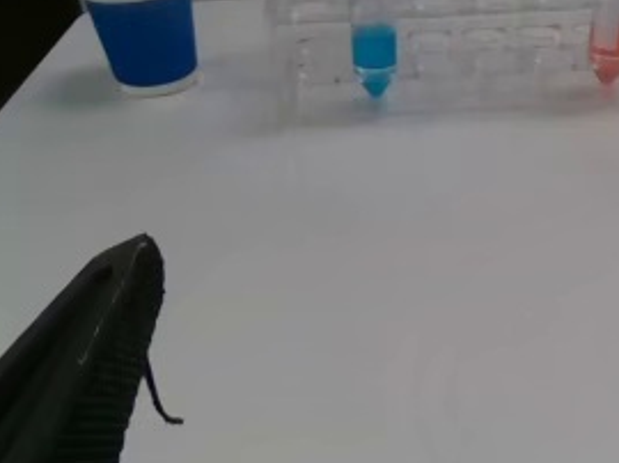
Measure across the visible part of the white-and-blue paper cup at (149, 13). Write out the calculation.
Real size ≈ 6.3 cm
Edges: (93, 18), (191, 10)
Size in the image = √((191 − 93)² + (18 − 10)²) = 98 px
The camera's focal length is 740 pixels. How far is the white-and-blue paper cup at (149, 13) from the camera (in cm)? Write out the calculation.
Depth = focal length × real size ÷ size in the image = 740 × 6.3 ÷ 98 = 47.6 cm
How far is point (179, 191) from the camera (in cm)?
42.0
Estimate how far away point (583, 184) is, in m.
0.406
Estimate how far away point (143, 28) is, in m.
0.480
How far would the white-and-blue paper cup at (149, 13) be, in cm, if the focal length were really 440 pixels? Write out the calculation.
Depth = focal length × real size ÷ size in the image = 440 × 6.3 ÷ 98 = 28.3 cm
